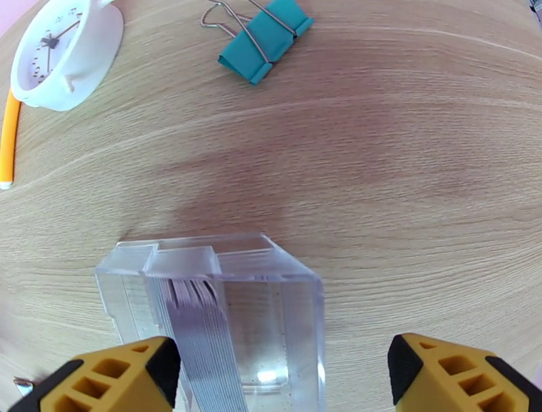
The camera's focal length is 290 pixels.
I want to know how far pixel <286, 67> is from the camera. Tell me briefly.
=> Along the camera's viewing axis, pixel <286, 67> is 13.7cm out.
What's the distance from my viewpoint to pixel <211, 353>? Tell me briefly.
=> The estimated depth of pixel <211, 353> from the camera is 10.2cm.
Tell me how far into the scene pixel <486, 377> sits, measured from the camera. Tell me briefly.
=> Pixel <486, 377> has a depth from the camera of 5.0cm.
What's the distance to pixel <268, 289> from the camera position? Tell me briefly.
=> The range from the camera to pixel <268, 289> is 15.1cm.
Estimate the camera's range to pixel <143, 183>. Tell me briefly.
=> From where the picture was taken, pixel <143, 183> is about 14.8cm away.
What is the depth value of pixel <304, 61>? Tell me briefly.
=> Pixel <304, 61> lies at roughly 13.7cm from the camera.
Distance of pixel <244, 16> from the lens? Tell me briefly.
=> Pixel <244, 16> sits 13.4cm from the camera.
